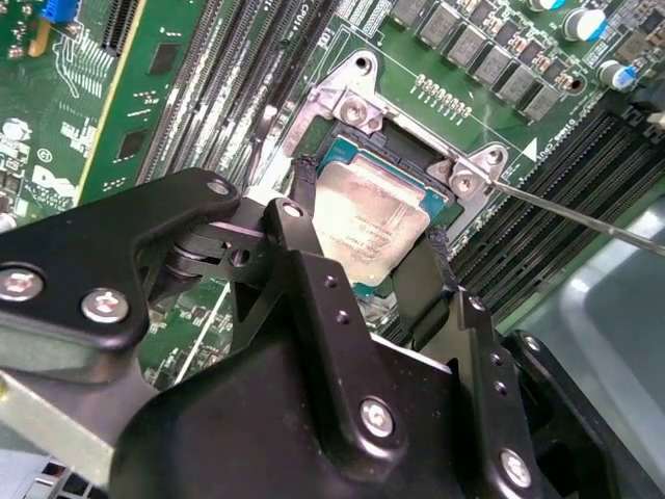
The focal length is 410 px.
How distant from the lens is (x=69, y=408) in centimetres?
5.6

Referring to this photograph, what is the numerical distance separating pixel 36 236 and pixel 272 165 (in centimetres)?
9.1

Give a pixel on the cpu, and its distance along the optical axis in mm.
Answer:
(364, 218), 146 mm

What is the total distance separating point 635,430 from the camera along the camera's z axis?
4.93 inches

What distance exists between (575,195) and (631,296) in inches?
1.65

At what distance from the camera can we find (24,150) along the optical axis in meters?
0.150

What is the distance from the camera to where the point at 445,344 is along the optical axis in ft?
0.356

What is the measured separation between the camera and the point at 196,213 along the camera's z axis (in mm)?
92

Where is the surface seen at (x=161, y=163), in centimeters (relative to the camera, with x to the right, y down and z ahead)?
(-6.0, -3.0, 14.7)

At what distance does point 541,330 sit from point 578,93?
95 millimetres

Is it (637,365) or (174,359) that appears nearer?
(637,365)

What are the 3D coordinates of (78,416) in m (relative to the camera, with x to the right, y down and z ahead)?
(-0.034, 0.023, 0.056)

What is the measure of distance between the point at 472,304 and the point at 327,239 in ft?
0.181

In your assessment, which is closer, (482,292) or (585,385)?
(585,385)

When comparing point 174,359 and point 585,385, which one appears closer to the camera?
point 585,385

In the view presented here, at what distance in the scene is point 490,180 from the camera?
0.477 feet

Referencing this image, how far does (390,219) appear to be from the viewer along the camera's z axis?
146 millimetres

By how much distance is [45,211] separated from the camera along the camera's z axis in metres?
0.163
